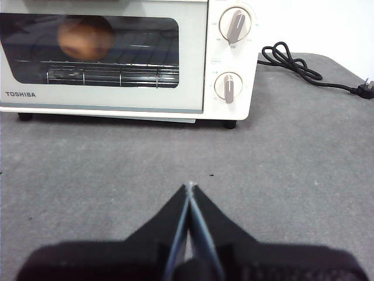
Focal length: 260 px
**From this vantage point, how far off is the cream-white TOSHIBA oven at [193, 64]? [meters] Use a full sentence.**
The distance between the lens and the cream-white TOSHIBA oven at [193, 64] is 0.338 meters.

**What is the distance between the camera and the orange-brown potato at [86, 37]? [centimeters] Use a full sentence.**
The camera is separated from the orange-brown potato at [86, 37] by 32.6 centimeters.

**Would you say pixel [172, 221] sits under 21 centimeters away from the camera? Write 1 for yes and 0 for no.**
1

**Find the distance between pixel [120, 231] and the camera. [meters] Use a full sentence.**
The camera sees pixel [120, 231] at a depth of 0.250 meters.

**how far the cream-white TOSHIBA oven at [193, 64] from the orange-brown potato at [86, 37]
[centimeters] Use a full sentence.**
Measured point to point, the cream-white TOSHIBA oven at [193, 64] and the orange-brown potato at [86, 37] are 13.6 centimeters apart.

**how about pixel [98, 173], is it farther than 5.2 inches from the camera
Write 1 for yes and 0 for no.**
1

